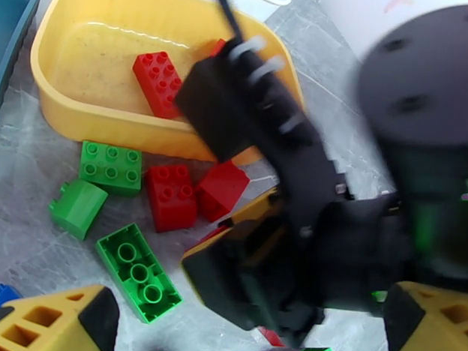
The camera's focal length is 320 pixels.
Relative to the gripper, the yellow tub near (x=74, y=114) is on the left.
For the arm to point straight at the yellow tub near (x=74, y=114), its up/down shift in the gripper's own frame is 1.0 inches up.
